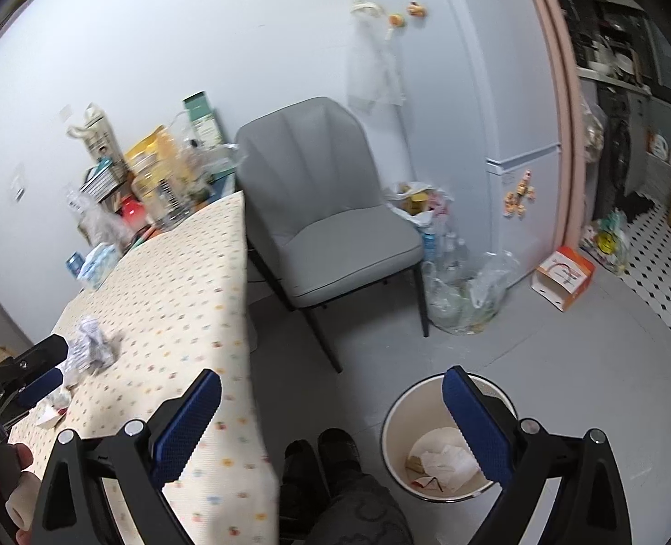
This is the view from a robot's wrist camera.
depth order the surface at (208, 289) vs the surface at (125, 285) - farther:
the surface at (125, 285)
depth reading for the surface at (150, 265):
19.3 inches
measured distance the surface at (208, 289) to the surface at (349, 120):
32.3 inches
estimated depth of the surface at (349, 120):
35.0 inches
